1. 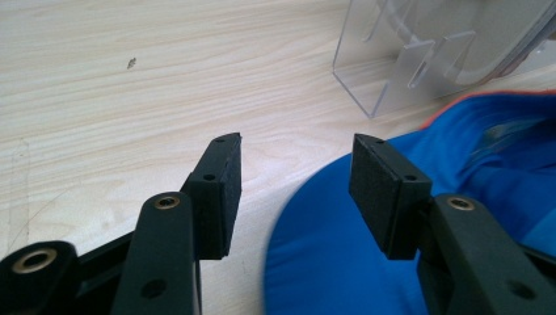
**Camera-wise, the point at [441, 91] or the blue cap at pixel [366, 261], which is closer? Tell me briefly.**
the blue cap at pixel [366, 261]

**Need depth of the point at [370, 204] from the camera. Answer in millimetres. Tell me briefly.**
Looks like 91 millimeters.

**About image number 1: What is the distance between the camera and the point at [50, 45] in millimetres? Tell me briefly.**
It's 260 millimeters away.

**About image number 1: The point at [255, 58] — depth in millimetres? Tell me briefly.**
I'd say 274 millimeters.

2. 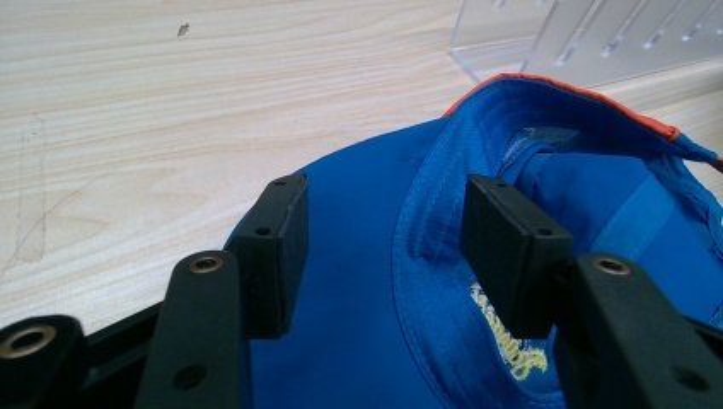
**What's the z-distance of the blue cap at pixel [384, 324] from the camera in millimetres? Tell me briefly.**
That's 137 millimeters.

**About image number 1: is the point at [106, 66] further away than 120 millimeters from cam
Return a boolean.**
True

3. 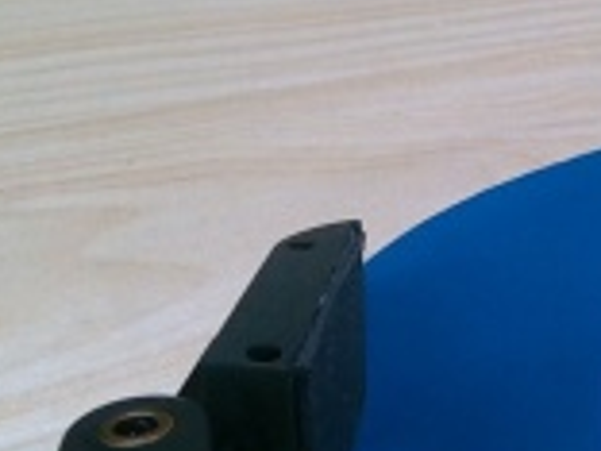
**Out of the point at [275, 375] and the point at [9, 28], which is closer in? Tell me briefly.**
The point at [275, 375] is in front.

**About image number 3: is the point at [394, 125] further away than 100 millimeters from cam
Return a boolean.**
True

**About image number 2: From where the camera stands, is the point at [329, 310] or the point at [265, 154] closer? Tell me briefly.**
The point at [329, 310], it seems.

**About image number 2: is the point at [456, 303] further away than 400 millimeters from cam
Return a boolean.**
False

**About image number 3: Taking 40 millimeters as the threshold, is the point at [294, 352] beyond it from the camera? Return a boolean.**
True

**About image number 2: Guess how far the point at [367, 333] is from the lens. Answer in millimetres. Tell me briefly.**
I'd say 136 millimeters.

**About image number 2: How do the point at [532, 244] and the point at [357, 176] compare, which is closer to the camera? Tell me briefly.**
That would be the point at [532, 244].

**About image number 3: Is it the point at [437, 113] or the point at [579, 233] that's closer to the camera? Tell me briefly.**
It looks like the point at [579, 233] is nearer.

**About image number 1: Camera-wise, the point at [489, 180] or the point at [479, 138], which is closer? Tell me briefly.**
The point at [489, 180] sits closer.

